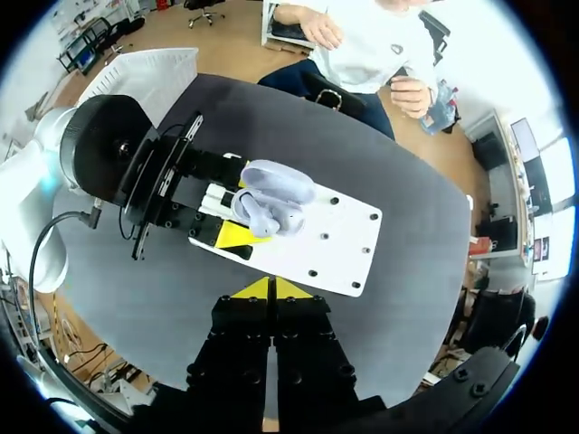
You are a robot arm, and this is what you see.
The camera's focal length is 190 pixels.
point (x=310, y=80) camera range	65 cm
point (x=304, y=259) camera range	29 cm
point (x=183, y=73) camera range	29 cm
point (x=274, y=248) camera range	29 cm
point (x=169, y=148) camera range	13 cm
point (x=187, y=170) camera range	14 cm
